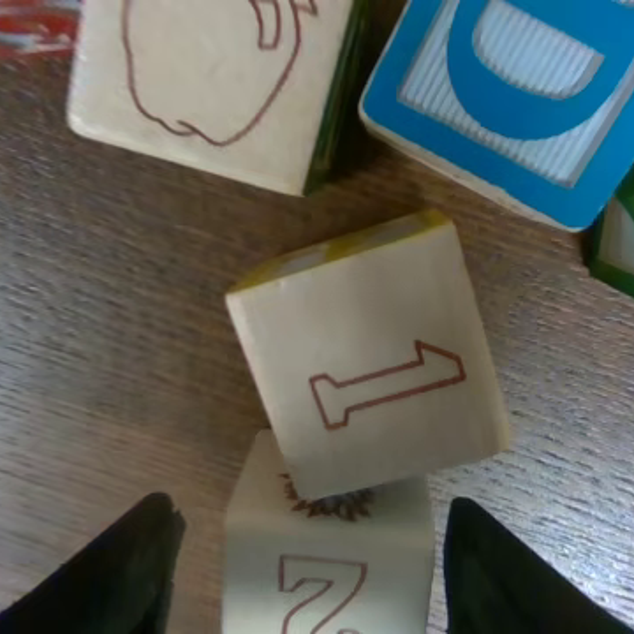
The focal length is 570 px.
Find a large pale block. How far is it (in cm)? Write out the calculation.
Location: (356, 316)
Edge pixels: (260, 388), (480, 327)
Size in pixels = √((480 - 260)² + (388 - 327)²) = 228 px
True size ≈ 2.9 cm
Depth = focal length · true size / size in pixels = 570 · 2.9 / 228 = 7.2 cm
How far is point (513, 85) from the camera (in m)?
0.06
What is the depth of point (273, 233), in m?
0.10
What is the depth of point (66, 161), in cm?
10.1
